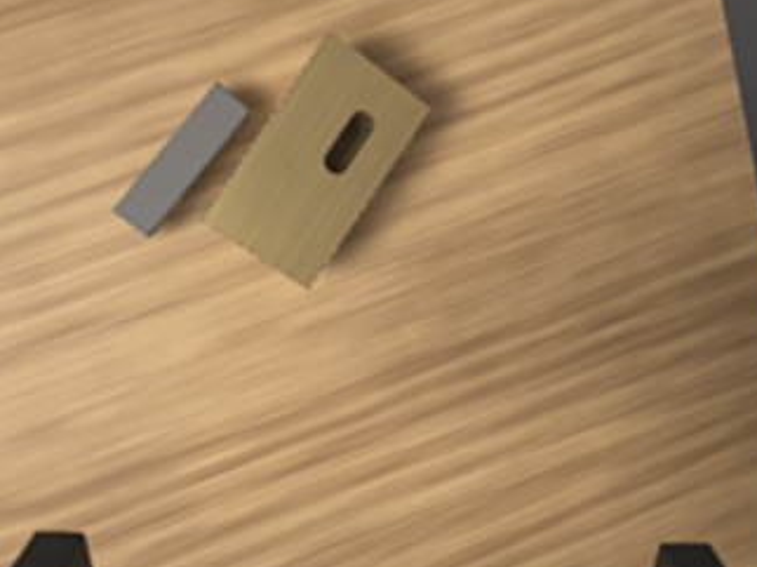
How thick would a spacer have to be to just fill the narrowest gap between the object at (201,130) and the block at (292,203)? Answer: 0.7 cm
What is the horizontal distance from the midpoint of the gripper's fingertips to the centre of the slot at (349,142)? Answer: 7.9 cm
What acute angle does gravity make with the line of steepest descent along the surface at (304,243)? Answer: 90 degrees
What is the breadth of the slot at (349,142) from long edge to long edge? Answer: 0.9 cm
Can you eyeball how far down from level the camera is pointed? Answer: 76 degrees
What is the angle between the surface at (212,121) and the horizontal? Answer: 0 degrees
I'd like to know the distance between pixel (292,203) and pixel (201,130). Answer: 4.1 cm
